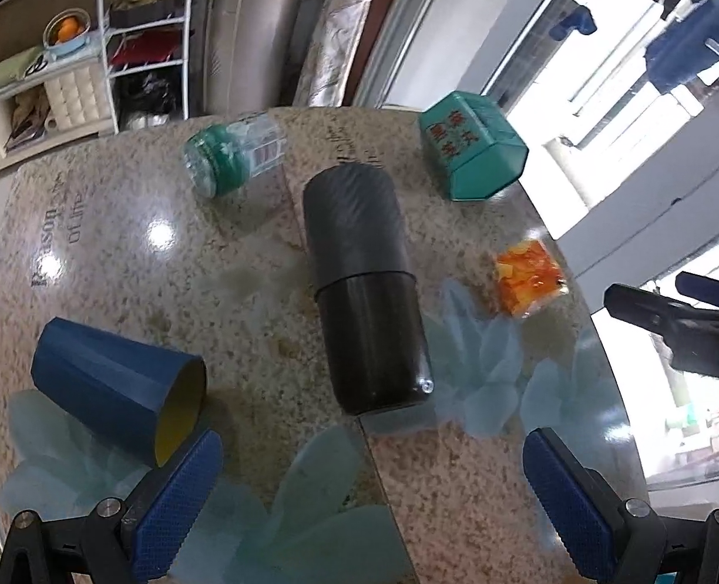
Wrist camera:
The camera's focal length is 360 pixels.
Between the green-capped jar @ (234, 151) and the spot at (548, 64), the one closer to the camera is the green-capped jar @ (234, 151).
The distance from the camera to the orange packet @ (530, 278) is 29.5cm.
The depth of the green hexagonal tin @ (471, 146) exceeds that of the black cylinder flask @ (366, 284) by 9.4cm.
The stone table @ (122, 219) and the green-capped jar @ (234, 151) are 12.0cm apart.
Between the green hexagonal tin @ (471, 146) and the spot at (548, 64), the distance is 133.5cm.
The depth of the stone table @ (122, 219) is 27.0cm.
